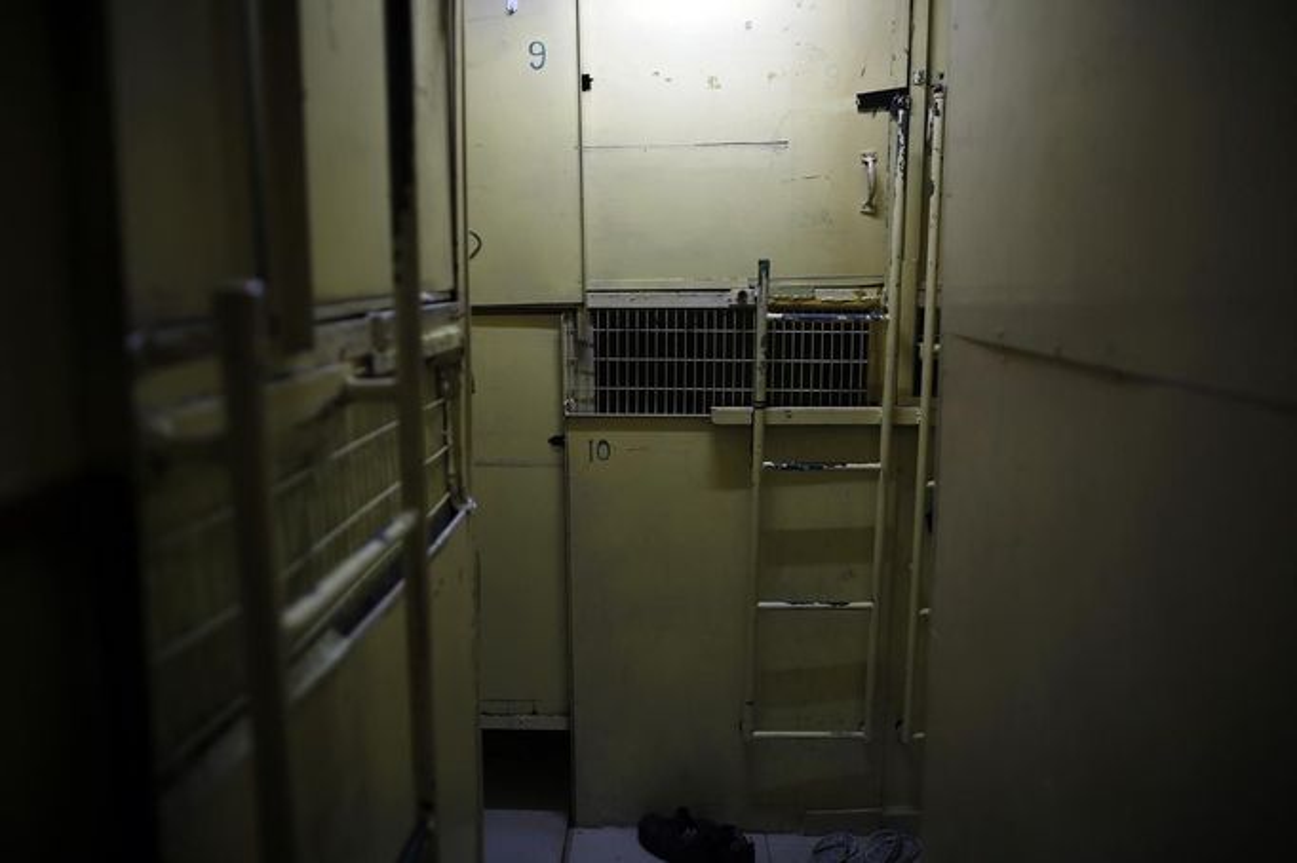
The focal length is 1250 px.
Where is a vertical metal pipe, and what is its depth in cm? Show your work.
Position in the image: (925, 415)
Edge pixels: (908, 740), (942, 95)
Span in the image = √((942 - 908)² + (740 - 95)²) = 646 px
Physical span ≈ 157.0 cm
Distance from the camera = focal length · physical span / span in the image = 1250 · 157.0 / 646 = 303.8 cm
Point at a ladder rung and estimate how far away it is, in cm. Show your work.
Position in the image: (822, 466)
Edge pixels: (761, 464), (881, 466)
Span in the image = √((881 - 761)² + (466 - 464)²) = 120 px
Physical span ≈ 30.5 cm
Distance from the camera = focal length · physical span / span in the image = 1250 · 30.5 / 120 = 317.7 cm
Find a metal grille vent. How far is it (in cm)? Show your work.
Position in the image: (719, 360)
Edge pixels: (579, 364), (868, 356)
Span in the image = √((868 - 579)² + (364 - 356)²) = 289 px
Physical span ≈ 74.1 cm
Distance from the camera = focal length · physical span / span in the image = 1250 · 74.1 / 289 = 320.5 cm
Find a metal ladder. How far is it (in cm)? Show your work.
Position in the image: (805, 464)
Edge pixels: (788, 738), (902, 99)
Span in the image = √((902 - 788)² + (738 - 99)²) = 649 px
Physical span ≈ 166.5 cm
Distance from the camera = focal length · physical span / span in the image = 1250 · 166.5 / 649 = 320.7 cm
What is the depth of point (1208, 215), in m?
1.50
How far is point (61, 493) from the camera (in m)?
1.34
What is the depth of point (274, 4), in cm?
160.8
